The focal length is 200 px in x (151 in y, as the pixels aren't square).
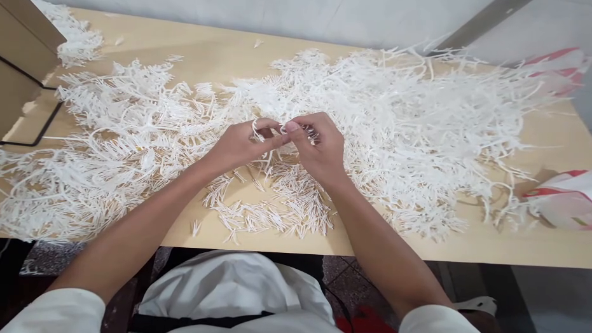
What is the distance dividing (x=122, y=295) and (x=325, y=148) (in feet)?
1.918

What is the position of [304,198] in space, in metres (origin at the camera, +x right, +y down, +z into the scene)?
(0.011, 0.069, 0.344)

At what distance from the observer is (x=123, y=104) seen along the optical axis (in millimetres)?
262

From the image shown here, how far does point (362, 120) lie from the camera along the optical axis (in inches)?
16.73

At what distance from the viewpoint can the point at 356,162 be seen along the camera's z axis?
40.6 centimetres

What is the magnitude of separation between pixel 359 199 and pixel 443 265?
1.458m

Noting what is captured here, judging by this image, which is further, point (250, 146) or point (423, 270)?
point (423, 270)

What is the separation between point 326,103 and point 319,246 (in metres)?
0.338

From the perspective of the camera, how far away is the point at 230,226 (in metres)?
0.289

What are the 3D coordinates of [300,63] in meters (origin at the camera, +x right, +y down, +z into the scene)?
(0.006, -0.295, 0.455)

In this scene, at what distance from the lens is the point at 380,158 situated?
415mm

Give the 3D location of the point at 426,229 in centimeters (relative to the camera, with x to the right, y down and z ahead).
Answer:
(21.1, 14.0, 40.5)

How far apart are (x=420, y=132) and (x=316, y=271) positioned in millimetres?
429

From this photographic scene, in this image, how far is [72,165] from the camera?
213 millimetres

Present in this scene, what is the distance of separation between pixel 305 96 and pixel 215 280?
0.484m

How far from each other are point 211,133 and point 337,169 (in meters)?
0.218

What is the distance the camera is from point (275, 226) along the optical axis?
0.313m

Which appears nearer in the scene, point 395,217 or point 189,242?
point 189,242

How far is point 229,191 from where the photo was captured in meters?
0.307

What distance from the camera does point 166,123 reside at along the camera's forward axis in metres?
0.284

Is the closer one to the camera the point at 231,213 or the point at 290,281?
the point at 231,213
